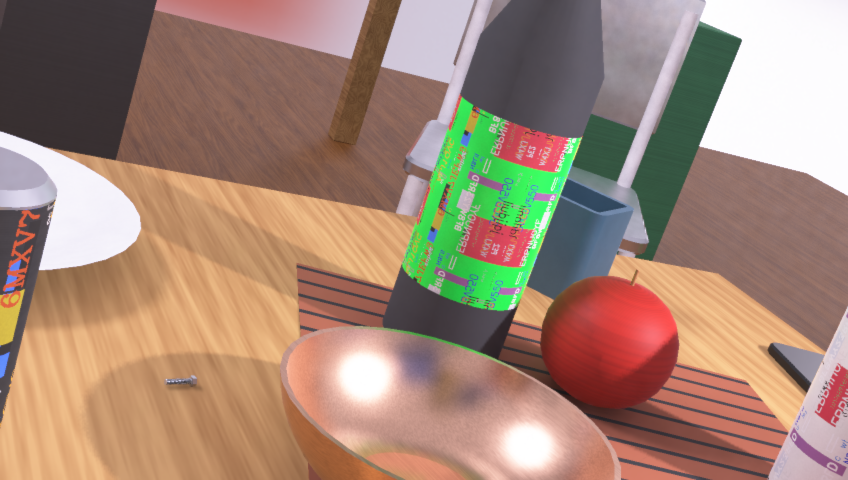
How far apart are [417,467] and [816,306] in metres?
3.574

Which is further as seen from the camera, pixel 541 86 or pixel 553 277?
pixel 553 277

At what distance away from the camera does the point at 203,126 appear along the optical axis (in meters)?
3.533

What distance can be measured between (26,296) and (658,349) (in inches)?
15.64

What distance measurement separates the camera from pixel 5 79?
243.3 centimetres

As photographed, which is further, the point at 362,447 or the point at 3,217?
the point at 362,447

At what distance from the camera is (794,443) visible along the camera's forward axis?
666mm

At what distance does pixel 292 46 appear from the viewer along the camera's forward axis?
521.6 cm

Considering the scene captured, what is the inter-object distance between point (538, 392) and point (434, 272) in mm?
125

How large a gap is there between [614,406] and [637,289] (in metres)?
0.070

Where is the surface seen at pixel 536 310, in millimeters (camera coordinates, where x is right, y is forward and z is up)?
(81, 854, -51)

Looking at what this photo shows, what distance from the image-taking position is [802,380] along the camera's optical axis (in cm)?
88.3

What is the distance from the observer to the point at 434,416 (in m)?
0.598

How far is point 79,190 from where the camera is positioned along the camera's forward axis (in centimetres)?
73.3

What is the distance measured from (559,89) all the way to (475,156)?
6.0cm

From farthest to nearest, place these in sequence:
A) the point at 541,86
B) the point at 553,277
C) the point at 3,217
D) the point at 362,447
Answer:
the point at 553,277 > the point at 541,86 > the point at 362,447 > the point at 3,217

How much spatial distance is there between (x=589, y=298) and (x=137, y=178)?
0.343 metres

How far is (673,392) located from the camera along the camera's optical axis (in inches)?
30.94

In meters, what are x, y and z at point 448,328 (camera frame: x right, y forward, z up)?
(0.014, 0.698, -0.052)

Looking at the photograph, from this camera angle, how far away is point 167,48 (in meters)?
4.366

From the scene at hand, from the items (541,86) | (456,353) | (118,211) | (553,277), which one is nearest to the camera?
(456,353)

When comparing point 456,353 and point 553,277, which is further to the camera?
point 553,277

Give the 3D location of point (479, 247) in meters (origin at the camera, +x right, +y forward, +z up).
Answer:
(0.032, 0.683, -0.004)
